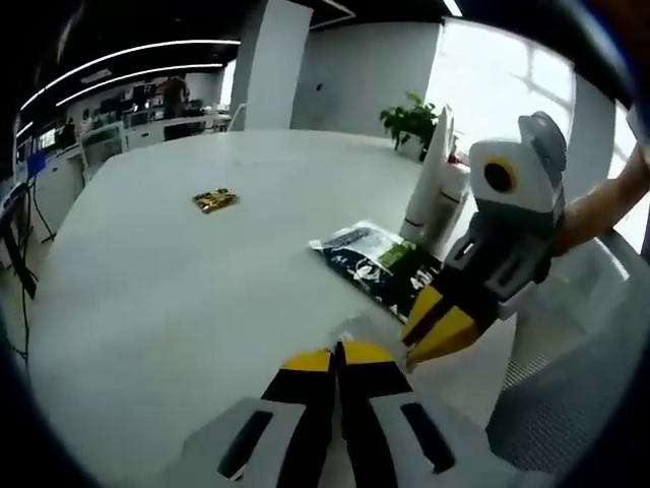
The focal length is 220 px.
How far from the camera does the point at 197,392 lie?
0.305 ft

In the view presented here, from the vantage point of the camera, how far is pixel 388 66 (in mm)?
2020

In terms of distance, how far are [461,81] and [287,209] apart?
2.692m

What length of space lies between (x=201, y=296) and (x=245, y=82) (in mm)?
2951

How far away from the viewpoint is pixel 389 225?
0.315 metres

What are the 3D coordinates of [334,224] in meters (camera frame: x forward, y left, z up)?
(0.289, -0.006, 0.026)

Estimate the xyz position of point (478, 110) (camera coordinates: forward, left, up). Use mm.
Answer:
(1596, -1641, 1468)

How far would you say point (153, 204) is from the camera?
25.3 cm

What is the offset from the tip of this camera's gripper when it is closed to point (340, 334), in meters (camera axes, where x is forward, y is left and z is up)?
(0.031, -0.011, -0.020)

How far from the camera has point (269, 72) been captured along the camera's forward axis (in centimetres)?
202.6

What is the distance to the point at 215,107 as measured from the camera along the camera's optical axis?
12.691ft

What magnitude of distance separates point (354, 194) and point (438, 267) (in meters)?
0.210

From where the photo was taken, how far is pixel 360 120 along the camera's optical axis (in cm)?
261.7

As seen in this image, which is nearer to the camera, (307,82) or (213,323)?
(213,323)

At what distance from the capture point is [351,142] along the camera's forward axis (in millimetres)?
964

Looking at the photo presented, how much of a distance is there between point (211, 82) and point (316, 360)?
6408 millimetres

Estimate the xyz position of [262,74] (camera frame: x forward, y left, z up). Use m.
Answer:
(1.994, 0.848, 2.128)

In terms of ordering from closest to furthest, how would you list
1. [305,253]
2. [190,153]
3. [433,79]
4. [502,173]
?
1. [502,173]
2. [305,253]
3. [190,153]
4. [433,79]

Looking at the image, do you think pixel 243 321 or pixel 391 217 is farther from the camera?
pixel 391 217

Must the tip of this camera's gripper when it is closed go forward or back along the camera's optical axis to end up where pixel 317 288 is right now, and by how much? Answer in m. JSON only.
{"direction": "forward", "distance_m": 0.066}

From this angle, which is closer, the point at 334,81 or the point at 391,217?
the point at 391,217

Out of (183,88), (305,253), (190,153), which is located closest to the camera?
(305,253)

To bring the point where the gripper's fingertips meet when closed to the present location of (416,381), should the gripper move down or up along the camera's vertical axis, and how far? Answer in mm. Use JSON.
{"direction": "down", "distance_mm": 52}

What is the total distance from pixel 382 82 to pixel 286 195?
284.1 centimetres

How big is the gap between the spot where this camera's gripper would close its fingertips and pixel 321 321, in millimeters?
40

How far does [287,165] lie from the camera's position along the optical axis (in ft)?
1.558

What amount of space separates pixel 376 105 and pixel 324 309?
297.3 cm
